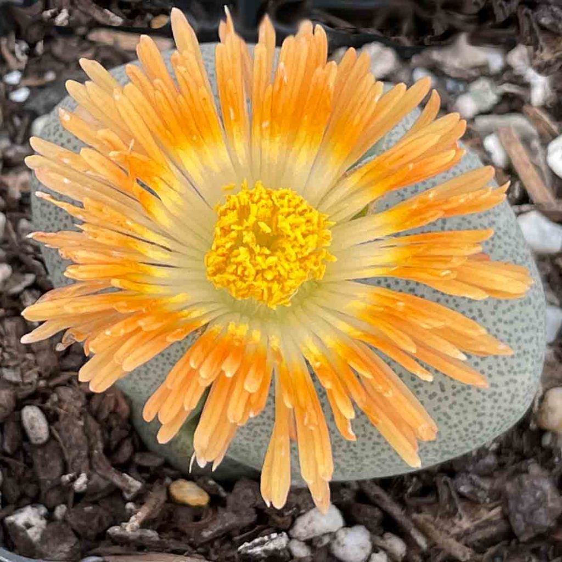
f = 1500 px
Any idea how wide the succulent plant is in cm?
It measures about 4.4 cm.

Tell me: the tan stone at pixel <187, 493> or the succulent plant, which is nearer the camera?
Going with the succulent plant.

